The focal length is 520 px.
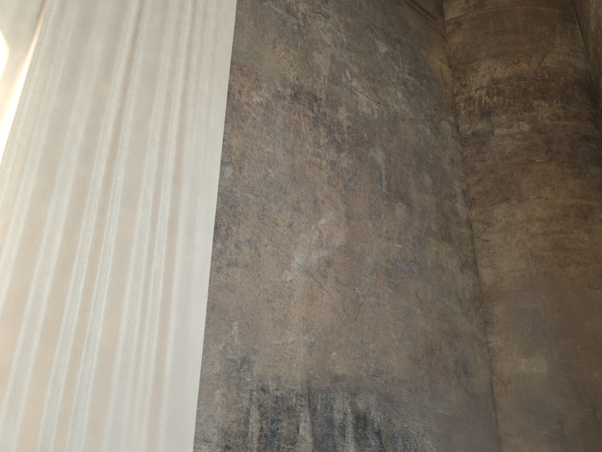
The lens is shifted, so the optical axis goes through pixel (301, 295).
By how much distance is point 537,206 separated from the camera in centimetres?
701

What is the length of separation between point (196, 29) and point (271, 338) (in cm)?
304

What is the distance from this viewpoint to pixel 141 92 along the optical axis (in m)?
4.38

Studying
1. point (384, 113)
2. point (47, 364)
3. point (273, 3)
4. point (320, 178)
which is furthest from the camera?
point (384, 113)

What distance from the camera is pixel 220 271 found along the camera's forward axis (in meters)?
4.45

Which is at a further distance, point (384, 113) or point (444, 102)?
point (444, 102)

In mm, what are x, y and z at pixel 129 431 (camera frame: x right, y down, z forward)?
(-1143, 901, 3433)

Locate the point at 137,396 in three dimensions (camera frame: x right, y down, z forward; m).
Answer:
(-1.11, 0.69, 3.53)

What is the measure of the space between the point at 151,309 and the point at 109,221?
0.71 metres

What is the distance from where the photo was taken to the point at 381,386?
5172mm

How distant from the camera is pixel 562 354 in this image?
618 centimetres

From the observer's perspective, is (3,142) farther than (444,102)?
No

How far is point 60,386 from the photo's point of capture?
3.25 m

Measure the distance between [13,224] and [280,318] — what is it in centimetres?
224

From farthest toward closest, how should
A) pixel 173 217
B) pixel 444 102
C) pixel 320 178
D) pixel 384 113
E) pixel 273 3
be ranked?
1. pixel 444 102
2. pixel 384 113
3. pixel 273 3
4. pixel 320 178
5. pixel 173 217

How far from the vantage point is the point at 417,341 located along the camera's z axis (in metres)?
5.73

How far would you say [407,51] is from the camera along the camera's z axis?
769cm

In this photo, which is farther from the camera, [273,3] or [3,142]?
[273,3]

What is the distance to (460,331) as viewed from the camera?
6276mm

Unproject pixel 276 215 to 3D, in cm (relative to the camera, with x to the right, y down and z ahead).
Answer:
(-24, -78, 505)

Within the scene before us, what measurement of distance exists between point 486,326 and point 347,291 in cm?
234

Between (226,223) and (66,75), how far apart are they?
1686 millimetres

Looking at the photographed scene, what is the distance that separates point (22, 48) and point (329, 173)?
3.08 metres
